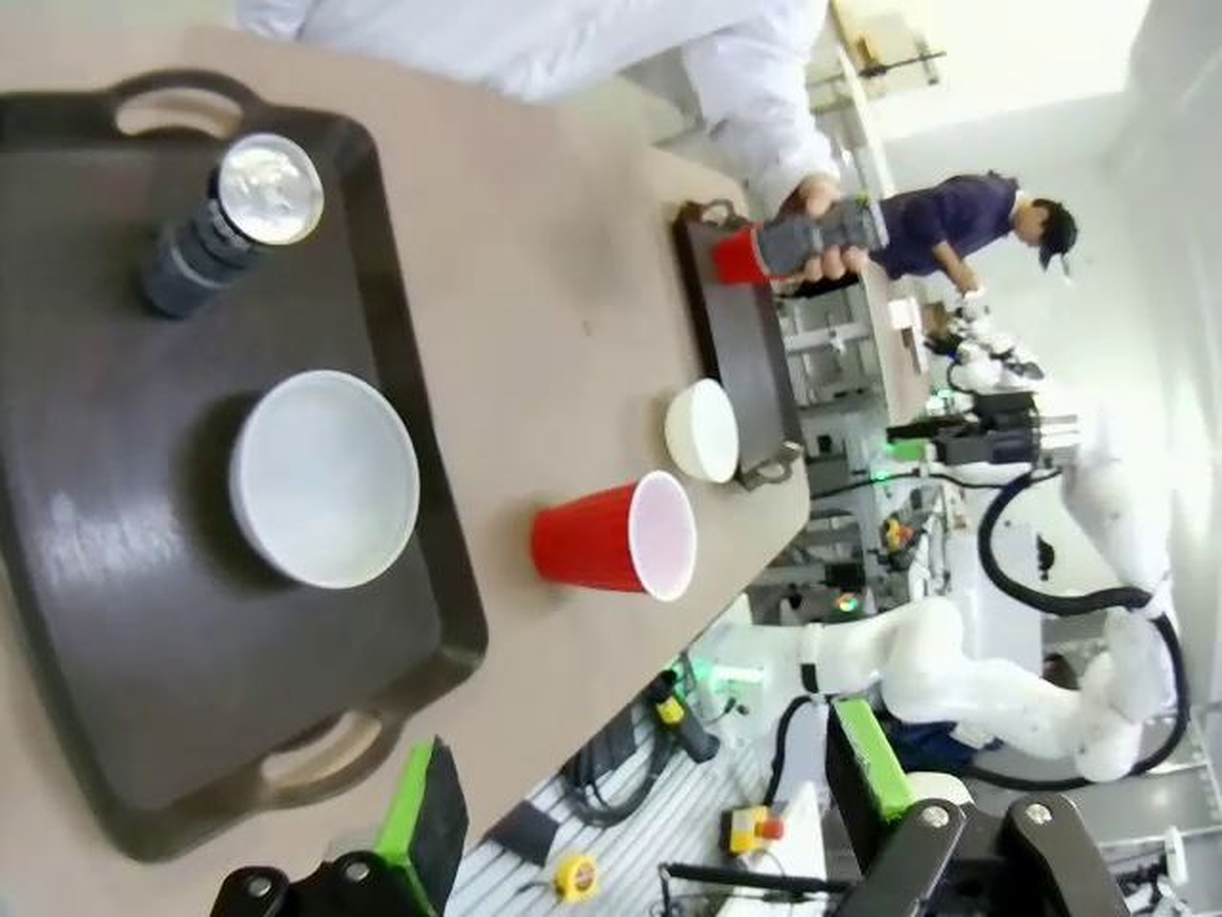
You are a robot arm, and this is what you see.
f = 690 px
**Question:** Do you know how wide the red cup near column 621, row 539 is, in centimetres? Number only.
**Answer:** 7.7

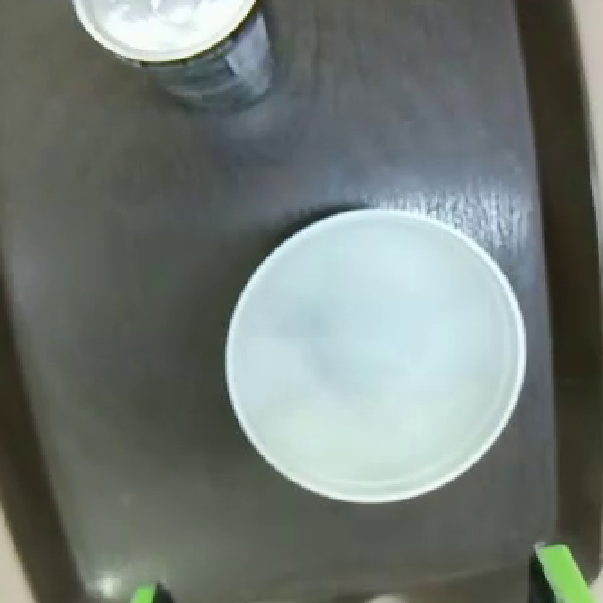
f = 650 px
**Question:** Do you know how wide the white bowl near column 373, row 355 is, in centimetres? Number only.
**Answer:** 11.3

